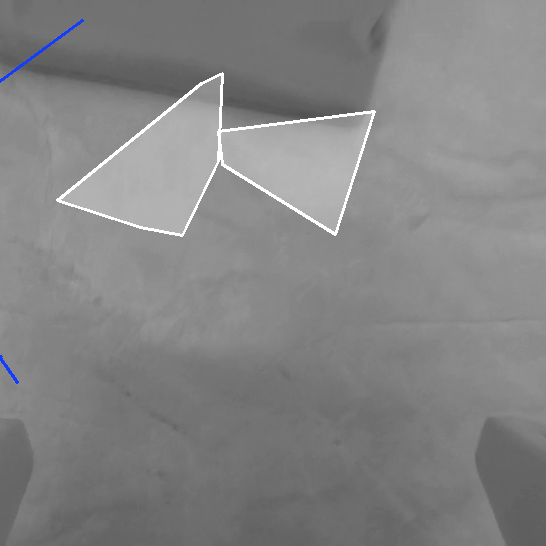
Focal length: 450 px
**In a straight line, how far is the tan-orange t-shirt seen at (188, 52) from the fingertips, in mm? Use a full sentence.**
The separation between the fingertips and the tan-orange t-shirt seen at (188, 52) measures 204mm.

